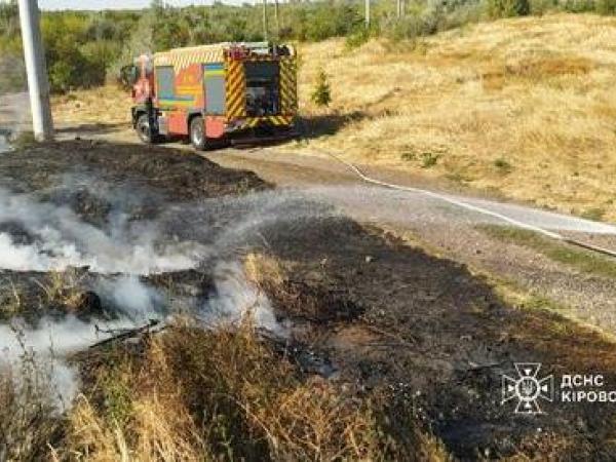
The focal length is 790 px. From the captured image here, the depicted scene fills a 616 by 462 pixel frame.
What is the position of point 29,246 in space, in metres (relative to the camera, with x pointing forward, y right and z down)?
(10.15, -3.57, 0.20)

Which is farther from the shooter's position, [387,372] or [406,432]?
[387,372]

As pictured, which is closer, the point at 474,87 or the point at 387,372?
the point at 387,372

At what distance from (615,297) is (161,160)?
10743 mm

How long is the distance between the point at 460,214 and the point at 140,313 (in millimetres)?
6178

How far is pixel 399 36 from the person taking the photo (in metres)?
40.3

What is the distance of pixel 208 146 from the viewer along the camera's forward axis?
2008 cm

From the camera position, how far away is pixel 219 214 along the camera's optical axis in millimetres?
12469

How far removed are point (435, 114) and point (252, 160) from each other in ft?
18.7

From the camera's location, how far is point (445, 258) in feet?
32.3

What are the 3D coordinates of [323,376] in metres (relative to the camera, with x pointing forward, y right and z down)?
(6.30, 0.13, 1.15)

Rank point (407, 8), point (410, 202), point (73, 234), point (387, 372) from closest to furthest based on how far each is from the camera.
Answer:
point (387, 372), point (73, 234), point (410, 202), point (407, 8)

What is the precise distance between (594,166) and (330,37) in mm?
38270

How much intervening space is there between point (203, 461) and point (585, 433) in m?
2.67

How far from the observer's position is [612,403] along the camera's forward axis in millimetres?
5832

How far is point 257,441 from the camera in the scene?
489 centimetres

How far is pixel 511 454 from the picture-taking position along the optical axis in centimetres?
512

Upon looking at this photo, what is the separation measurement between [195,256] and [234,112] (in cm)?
964

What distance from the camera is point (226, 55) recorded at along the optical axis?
1847 cm

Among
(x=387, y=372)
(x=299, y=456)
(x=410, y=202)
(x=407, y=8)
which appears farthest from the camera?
(x=407, y=8)

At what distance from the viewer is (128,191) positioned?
1383cm

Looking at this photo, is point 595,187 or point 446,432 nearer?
point 446,432

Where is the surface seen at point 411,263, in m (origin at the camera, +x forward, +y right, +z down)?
(9.71, 1.26, 0.40)
